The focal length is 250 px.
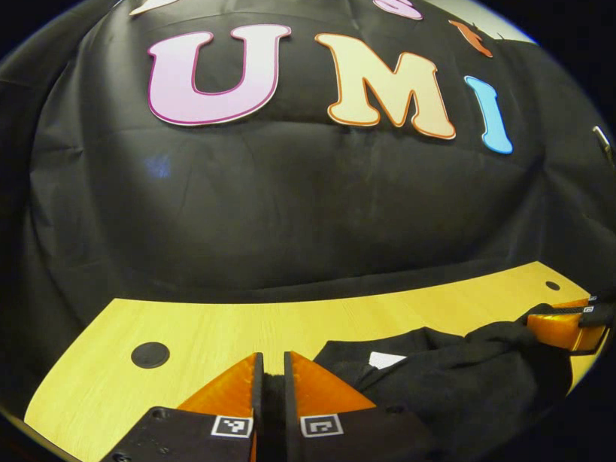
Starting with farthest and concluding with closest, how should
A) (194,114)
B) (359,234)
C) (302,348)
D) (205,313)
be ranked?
(359,234), (194,114), (205,313), (302,348)

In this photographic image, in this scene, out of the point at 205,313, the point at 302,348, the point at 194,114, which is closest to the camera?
the point at 302,348

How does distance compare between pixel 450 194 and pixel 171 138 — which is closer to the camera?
pixel 171 138

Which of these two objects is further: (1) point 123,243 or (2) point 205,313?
(1) point 123,243

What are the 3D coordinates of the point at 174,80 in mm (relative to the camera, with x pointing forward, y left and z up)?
(316, 241, 336)

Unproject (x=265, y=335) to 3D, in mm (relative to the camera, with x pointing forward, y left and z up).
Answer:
(254, 48, -140)

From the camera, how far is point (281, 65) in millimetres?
354

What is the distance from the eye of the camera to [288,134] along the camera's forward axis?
39.2 cm

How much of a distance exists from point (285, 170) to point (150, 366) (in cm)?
38.9

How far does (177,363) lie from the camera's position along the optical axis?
18.1cm

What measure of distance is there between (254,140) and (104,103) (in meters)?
0.362

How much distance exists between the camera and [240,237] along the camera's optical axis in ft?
1.355

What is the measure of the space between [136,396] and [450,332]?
1.207 ft

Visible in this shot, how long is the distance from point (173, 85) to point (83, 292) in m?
0.575

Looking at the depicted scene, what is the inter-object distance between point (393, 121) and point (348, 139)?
0.126 metres

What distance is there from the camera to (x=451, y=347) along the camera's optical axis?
0.211 meters

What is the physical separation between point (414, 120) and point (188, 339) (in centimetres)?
60.7

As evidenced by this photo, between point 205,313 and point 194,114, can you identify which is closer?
point 205,313

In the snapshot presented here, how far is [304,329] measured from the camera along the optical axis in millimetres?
274

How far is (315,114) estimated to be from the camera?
1.290 feet

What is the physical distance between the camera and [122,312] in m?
0.243

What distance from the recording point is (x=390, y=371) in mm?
194

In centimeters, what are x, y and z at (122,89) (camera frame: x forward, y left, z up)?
(29.2, 36.3, 34.5)
